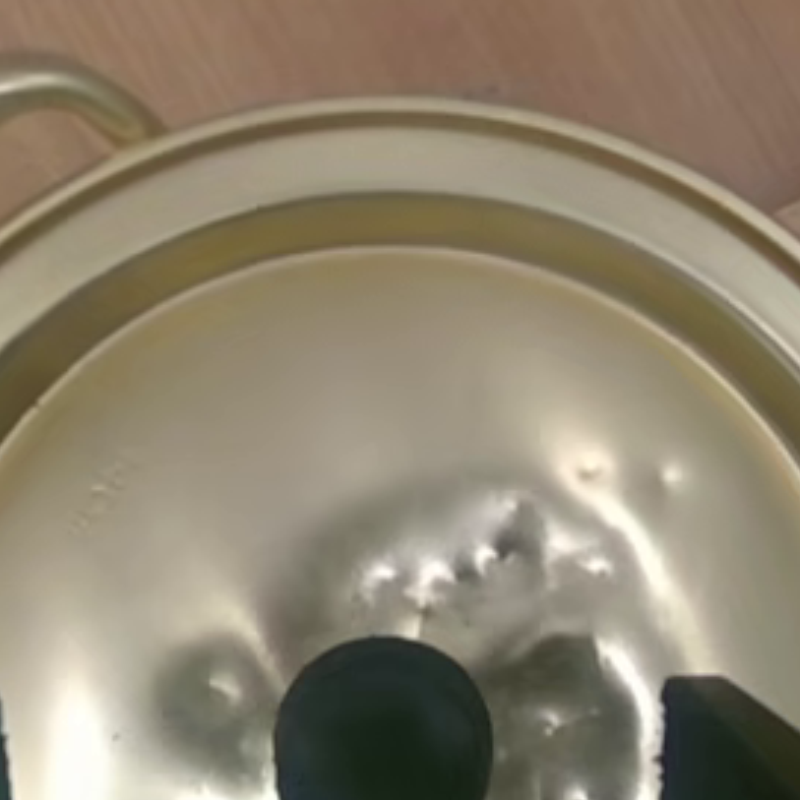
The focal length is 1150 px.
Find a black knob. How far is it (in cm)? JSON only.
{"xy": [382, 727], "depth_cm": 14.3}
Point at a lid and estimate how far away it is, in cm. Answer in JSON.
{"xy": [456, 379], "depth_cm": 16.4}
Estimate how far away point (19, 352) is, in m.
0.155
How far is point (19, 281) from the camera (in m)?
0.154
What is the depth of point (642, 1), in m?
0.251
